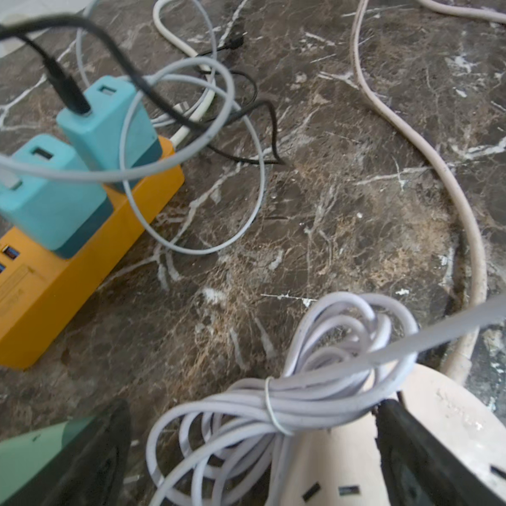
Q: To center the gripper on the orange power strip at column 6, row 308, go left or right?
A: left
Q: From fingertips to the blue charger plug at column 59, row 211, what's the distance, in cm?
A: 12.6
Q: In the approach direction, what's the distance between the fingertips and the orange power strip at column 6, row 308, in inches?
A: 2.3
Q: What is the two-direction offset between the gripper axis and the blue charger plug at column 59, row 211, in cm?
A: left 9.4, up 4.2
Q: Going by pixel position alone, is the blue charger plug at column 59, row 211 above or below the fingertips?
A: above
